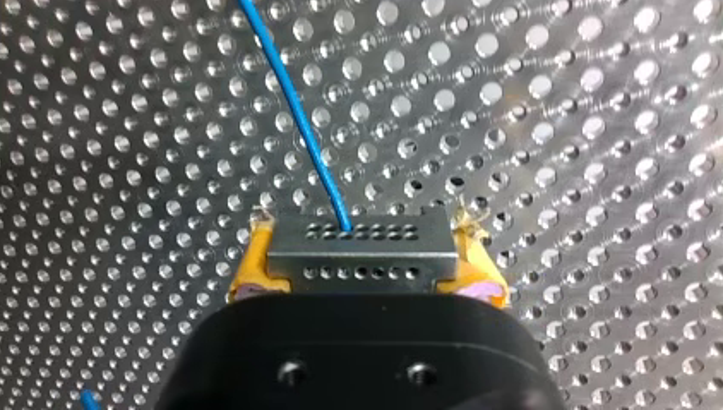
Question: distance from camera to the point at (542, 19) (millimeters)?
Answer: Around 205 mm.

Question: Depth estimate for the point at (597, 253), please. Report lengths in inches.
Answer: Maybe 9.2 in.

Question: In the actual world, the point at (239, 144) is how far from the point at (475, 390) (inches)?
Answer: 8.6 in or so.

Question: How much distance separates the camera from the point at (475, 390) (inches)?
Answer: The camera is 2.7 in from the point at (475, 390).

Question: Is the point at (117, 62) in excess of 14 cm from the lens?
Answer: yep

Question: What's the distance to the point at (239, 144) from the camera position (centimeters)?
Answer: Looks like 26.5 cm.

